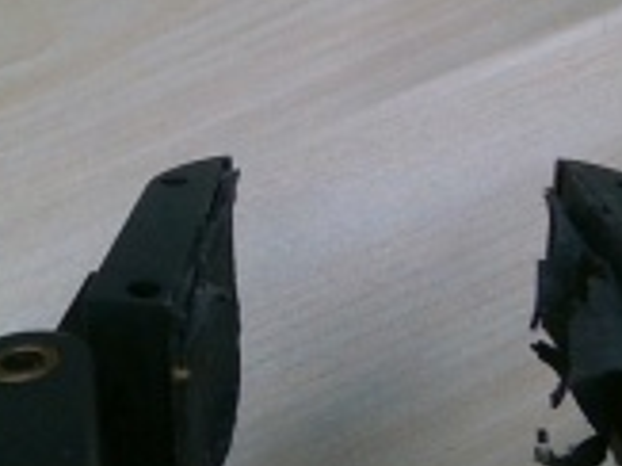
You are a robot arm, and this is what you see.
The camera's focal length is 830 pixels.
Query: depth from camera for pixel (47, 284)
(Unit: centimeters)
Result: Approximately 14.5 cm.
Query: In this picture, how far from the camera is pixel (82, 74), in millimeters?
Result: Approximately 166 mm.
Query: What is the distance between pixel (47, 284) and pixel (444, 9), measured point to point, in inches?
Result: Approximately 3.8 in.
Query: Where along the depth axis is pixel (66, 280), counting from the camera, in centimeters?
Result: Approximately 14.5 cm.
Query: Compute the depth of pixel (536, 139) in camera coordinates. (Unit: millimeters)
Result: Approximately 158 mm.
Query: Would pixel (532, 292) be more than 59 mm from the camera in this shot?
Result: Yes.
